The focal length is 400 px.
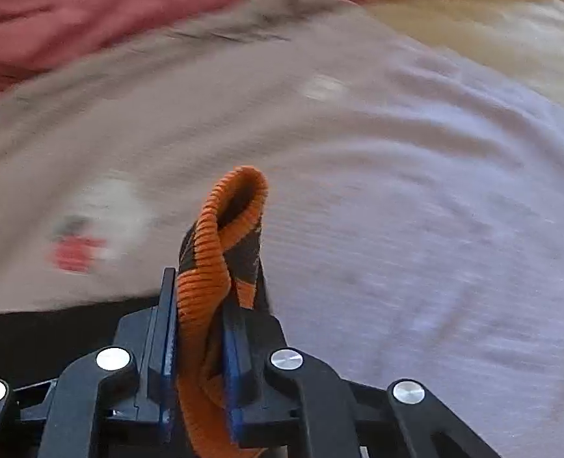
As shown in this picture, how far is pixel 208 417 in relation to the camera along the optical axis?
9.8cm

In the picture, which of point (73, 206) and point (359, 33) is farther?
point (359, 33)

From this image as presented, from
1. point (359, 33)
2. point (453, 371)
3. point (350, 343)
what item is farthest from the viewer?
point (359, 33)

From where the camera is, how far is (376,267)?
21.8 cm

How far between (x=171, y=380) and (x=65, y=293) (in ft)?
0.721

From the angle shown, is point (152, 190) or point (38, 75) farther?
point (38, 75)

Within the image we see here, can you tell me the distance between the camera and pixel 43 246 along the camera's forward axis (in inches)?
11.27

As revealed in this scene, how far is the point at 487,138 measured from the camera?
244 millimetres

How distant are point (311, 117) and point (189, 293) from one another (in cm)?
24.5

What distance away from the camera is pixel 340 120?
11.76 inches

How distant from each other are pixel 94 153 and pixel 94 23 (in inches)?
8.90

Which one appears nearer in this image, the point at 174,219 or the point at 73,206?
the point at 174,219

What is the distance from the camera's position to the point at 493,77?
29.2cm

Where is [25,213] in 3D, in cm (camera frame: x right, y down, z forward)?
(-23.9, -1.0, 31.9)

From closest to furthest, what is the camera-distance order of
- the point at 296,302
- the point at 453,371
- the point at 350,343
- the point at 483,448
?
the point at 483,448
the point at 453,371
the point at 350,343
the point at 296,302

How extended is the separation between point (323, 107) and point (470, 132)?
12.3cm

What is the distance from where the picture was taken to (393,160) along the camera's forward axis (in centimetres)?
26.1

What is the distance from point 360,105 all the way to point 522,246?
0.168m

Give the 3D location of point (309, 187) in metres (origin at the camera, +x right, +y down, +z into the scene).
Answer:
(0.019, -0.027, 0.265)

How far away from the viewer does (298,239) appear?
0.242 meters

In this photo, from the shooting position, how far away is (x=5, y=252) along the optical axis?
294mm

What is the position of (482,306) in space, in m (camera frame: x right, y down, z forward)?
(0.105, 0.041, 0.185)

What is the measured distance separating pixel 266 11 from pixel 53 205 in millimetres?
338
